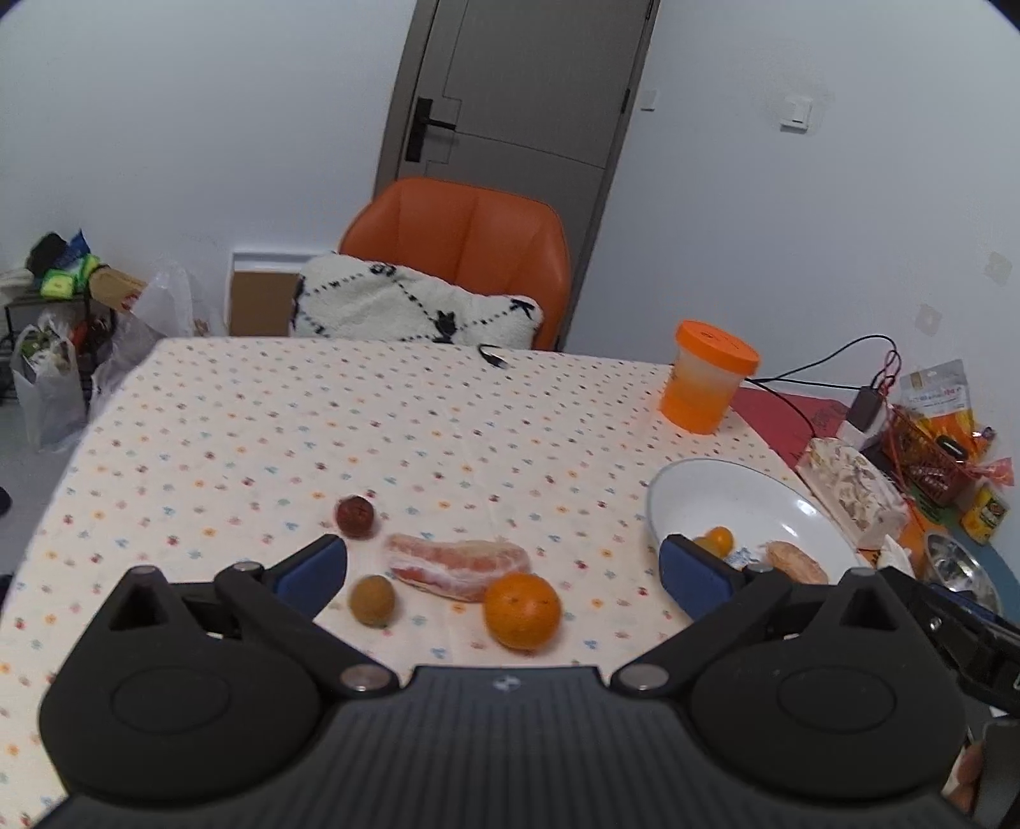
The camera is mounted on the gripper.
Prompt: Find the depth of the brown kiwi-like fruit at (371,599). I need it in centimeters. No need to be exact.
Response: Looks like 23cm.

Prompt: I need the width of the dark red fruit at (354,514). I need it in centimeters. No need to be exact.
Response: That'd be about 3cm.

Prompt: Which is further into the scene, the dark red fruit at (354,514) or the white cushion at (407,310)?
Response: That would be the white cushion.

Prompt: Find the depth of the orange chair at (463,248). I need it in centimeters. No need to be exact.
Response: 94cm from the camera.

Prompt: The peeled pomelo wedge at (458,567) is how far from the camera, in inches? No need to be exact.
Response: 10in, roughly.

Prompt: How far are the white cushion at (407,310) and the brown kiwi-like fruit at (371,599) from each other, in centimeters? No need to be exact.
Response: Best guess: 68cm.

